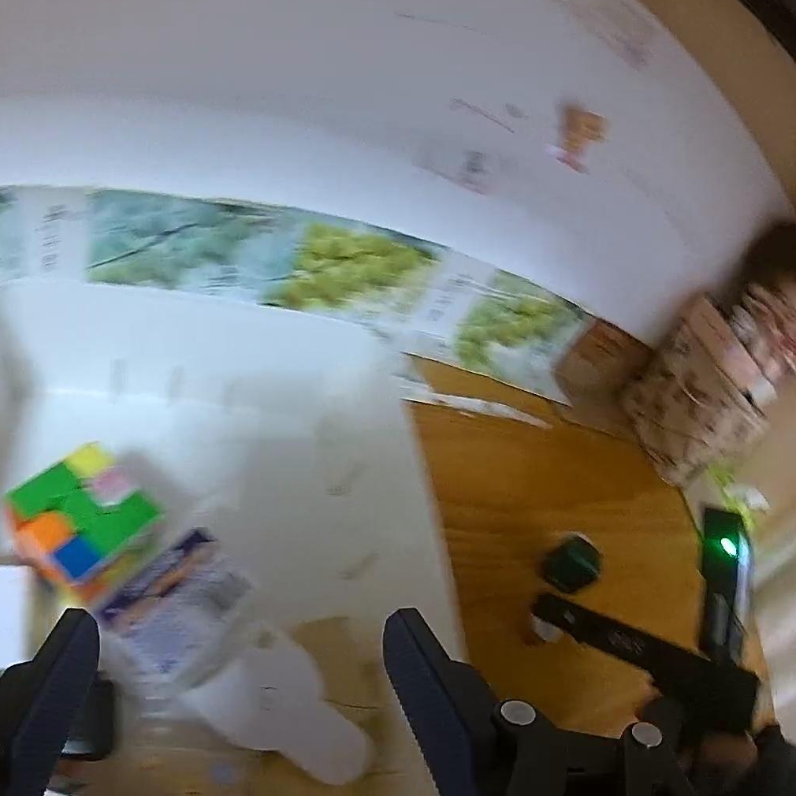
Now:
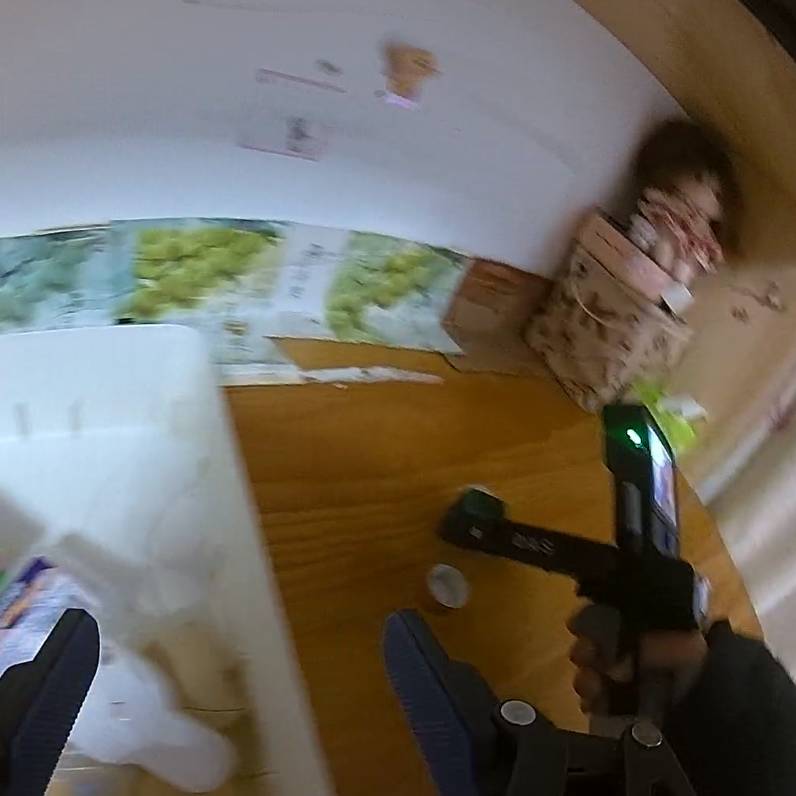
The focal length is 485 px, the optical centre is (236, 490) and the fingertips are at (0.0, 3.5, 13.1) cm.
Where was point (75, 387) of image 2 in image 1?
[240, 363]
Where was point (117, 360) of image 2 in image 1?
[289, 346]
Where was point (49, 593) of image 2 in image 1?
[207, 567]
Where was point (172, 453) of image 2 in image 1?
[323, 449]
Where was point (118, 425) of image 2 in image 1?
[270, 409]
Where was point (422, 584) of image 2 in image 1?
[524, 617]
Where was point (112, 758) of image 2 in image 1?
[252, 744]
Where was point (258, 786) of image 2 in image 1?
[377, 784]
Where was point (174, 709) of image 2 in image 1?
[320, 700]
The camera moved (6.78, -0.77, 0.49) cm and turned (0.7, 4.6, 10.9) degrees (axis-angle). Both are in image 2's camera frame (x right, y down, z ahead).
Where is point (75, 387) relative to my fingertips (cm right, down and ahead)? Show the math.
Same point in image 1: (240, 363)
Lens distortion: too large to triangulate
Depth ≈ 29.6 cm
Right of the camera ≈ -10.4 cm
Down from the camera ≈ -6.7 cm
Offset = (right, down, depth) - fingertips = (-10.4, -6.7, 29.6) - (0.0, 3.5, 13.1) = (-10.4, -10.2, 16.5) cm
Would closing now pinch that exact spot? no
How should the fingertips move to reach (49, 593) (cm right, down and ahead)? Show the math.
Same point in image 1: (207, 567)
Lens distortion: too large to triangulate
Depth ≈ 22.4 cm
Right of the camera ≈ -9.3 cm
Down from the camera ≈ 5.1 cm
Offset = (right, down, depth) - fingertips = (-9.3, 5.1, 22.4) - (0.0, 3.5, 13.1) = (-9.3, 1.6, 9.3) cm
Would closing now pinch that exact spot? no
